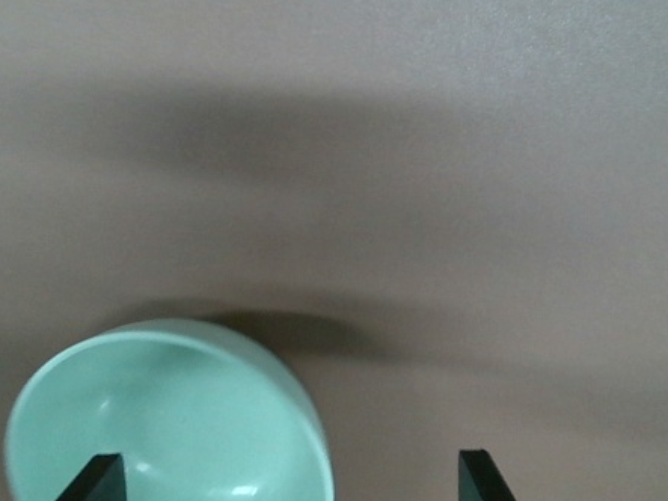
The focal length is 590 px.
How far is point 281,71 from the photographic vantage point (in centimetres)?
23.5

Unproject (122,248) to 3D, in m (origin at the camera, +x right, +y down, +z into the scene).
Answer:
(-0.096, -0.001, 0.265)

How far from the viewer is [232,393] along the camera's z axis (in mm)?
270

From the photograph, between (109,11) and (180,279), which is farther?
(180,279)

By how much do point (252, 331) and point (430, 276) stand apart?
85mm

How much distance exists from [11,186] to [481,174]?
20.8 cm

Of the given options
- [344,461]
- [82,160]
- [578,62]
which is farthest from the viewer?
[344,461]

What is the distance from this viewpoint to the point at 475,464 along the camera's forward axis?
0.14 m

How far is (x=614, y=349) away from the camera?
0.25 meters

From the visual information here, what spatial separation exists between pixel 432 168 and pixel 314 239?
5.8 cm

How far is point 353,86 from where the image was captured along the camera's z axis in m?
0.23

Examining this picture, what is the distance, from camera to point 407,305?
258mm

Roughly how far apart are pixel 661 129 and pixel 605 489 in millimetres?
167

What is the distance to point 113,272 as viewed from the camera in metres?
0.27

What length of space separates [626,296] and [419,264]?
0.09 meters

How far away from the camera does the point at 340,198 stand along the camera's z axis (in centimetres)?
24.7

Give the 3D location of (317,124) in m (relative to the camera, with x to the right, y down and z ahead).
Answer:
(-0.007, -0.052, 0.240)

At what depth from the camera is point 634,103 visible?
0.22 m

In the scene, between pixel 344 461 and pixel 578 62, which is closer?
pixel 578 62

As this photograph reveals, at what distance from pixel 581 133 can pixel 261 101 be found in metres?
0.13

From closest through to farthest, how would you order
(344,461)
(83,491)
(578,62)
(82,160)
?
(83,491) < (578,62) < (82,160) < (344,461)

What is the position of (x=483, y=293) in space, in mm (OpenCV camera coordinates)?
(64, 19, 252)

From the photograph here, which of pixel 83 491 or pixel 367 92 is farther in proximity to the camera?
pixel 367 92
